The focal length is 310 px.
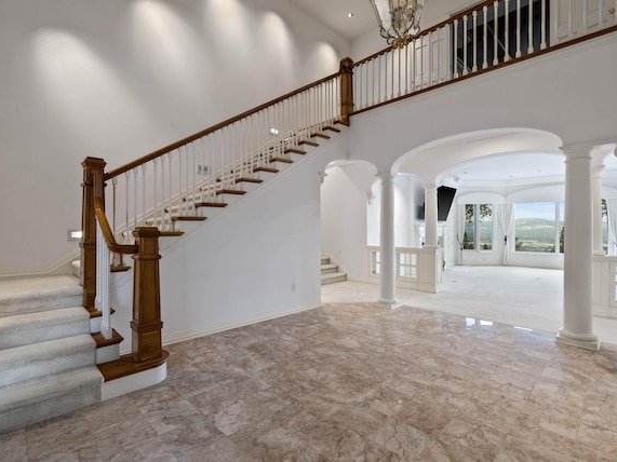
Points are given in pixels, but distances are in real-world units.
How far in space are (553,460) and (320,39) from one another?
8.56 meters

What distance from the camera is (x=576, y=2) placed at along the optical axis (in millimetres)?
5528

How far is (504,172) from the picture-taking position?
9.89 m

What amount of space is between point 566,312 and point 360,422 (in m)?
3.10

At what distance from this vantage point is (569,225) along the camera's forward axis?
3697mm

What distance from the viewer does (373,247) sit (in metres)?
7.70

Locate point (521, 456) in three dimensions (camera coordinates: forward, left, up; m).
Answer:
(1.88, -1.26, -1.34)

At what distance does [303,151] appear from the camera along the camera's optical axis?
5.00 m

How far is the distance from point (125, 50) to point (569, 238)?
21.1ft

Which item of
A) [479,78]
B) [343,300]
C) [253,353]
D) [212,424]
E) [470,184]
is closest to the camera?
[212,424]

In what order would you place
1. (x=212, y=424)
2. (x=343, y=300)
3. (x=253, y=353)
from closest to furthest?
(x=212, y=424), (x=253, y=353), (x=343, y=300)

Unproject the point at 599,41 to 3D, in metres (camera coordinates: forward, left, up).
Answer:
(3.36, -3.06, 2.00)

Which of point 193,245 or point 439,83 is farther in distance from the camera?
point 439,83

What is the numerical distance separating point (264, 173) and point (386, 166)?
6.93 feet

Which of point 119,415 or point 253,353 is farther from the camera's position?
point 253,353

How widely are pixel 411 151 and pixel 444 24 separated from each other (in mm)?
1809

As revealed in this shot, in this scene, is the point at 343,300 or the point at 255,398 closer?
the point at 255,398

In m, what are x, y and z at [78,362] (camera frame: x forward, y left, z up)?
(2.48, 1.90, -1.08)

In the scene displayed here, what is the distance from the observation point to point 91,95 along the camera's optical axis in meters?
4.15

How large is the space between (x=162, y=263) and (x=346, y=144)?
151 inches

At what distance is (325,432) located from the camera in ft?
6.81

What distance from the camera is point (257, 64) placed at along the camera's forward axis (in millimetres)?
6291

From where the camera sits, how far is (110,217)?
426 centimetres
